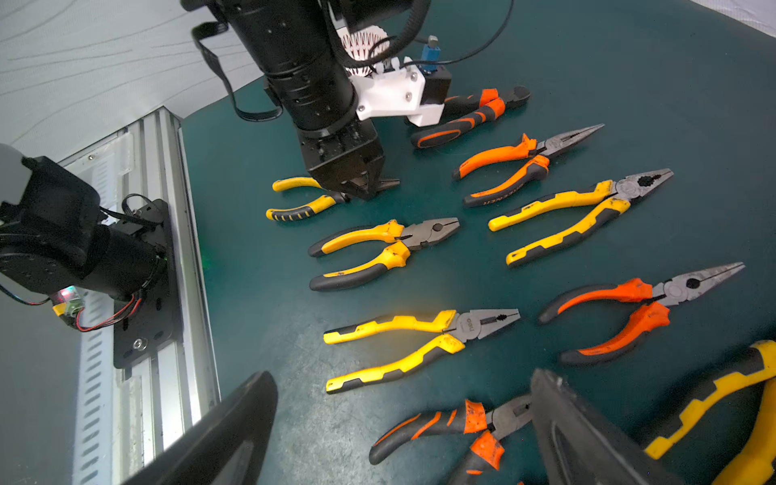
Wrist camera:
Compute the distance along the gripper's forward axis from the finger tips to the orange-black pliers at (542, 150). Report lengths in cm. 25.0 cm
Which way to the orange-black pliers at (542, 150) from the tool tip, left or right? right
